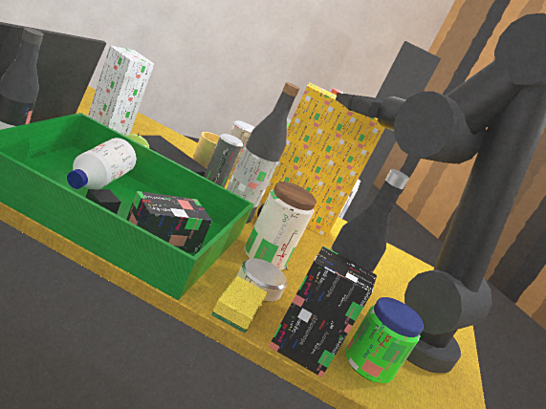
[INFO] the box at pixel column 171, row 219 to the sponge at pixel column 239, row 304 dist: 186 mm.
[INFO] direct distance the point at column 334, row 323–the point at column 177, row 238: 311 mm.
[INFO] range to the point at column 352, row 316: 780 mm.
